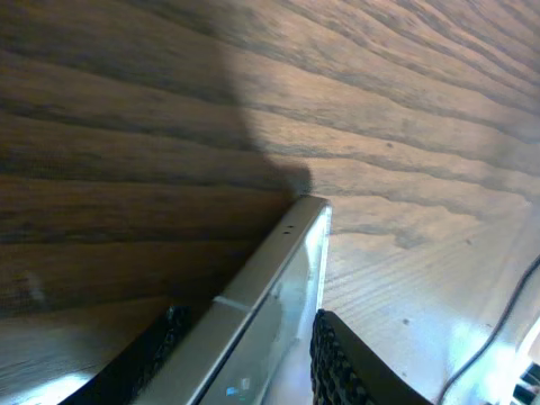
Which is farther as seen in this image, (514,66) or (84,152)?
(514,66)

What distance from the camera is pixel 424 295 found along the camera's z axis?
0.21m

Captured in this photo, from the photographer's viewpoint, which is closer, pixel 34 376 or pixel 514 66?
pixel 34 376

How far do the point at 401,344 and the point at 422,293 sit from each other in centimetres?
3.5

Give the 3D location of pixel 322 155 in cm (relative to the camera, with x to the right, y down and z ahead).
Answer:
(1.5, -1.4, 11.1)

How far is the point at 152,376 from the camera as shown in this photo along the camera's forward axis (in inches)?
2.56

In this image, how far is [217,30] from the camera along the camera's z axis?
7.5cm

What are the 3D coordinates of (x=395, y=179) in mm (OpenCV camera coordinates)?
(48, -9, 145)

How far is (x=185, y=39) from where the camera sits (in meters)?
0.07

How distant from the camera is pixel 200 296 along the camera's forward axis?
98 mm

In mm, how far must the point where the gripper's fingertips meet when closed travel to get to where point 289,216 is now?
33

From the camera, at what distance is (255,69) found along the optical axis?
8.4 cm

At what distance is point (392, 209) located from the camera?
15.2 centimetres

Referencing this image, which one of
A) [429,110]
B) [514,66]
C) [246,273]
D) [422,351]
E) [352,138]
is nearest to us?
[246,273]

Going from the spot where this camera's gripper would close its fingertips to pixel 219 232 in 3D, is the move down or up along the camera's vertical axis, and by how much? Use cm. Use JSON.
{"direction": "up", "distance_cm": 2.6}

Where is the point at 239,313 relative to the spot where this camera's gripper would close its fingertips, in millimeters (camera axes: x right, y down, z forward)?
(0, -11, -21)

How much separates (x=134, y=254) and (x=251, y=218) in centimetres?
3.3

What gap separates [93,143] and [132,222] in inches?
0.74

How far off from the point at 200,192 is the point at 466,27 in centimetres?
12.1

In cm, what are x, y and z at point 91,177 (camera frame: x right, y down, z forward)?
(-3.4, -0.5, 6.8)

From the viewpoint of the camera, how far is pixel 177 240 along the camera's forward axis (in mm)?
86

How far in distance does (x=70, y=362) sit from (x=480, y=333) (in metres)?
0.38

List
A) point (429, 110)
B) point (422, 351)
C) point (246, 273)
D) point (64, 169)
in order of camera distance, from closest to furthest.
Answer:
point (64, 169)
point (246, 273)
point (429, 110)
point (422, 351)

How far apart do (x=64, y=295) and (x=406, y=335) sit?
0.660ft

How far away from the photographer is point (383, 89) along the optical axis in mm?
119

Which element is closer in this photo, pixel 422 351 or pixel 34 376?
pixel 34 376

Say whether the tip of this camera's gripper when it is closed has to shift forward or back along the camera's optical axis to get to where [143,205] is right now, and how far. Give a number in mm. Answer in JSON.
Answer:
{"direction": "back", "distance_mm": 18}
